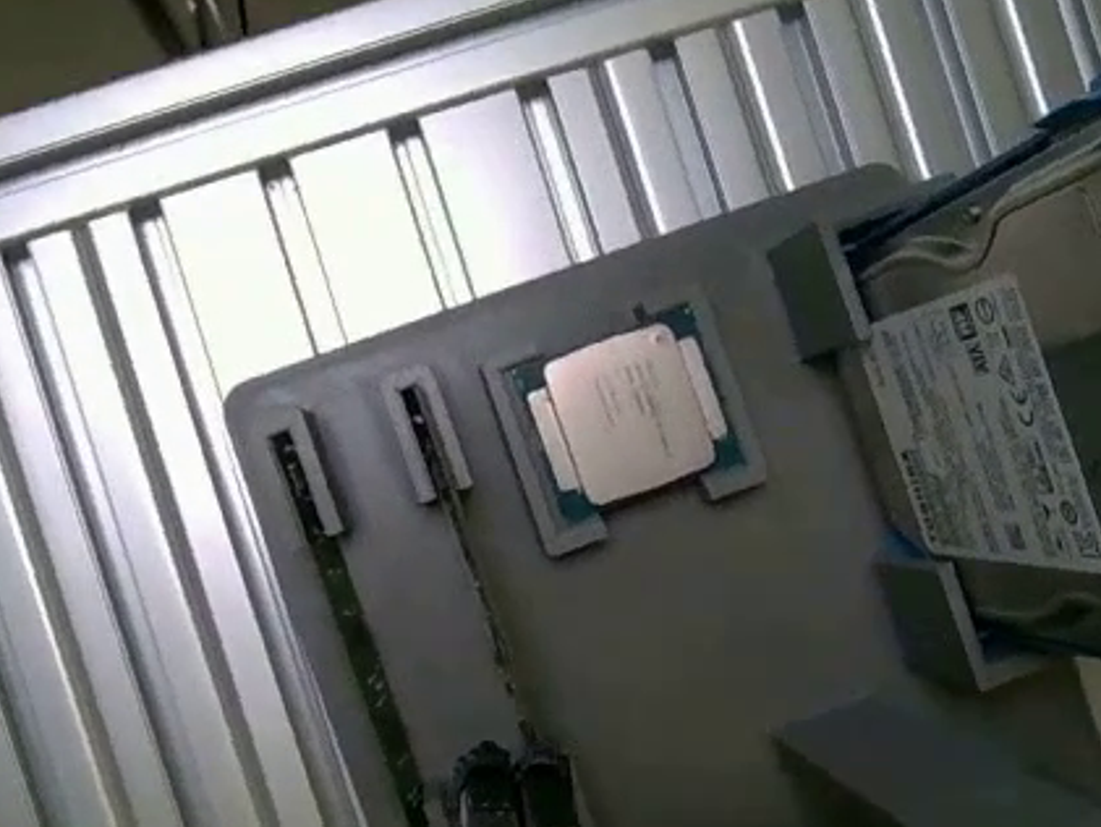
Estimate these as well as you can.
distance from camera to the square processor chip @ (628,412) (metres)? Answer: 0.279 m
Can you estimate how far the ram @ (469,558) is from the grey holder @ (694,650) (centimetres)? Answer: 6.9 cm
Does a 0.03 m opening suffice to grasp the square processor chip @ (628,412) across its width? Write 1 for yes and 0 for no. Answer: 0
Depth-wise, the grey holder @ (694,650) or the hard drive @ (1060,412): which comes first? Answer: The hard drive
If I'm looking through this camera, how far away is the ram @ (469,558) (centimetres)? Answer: 28.8 cm
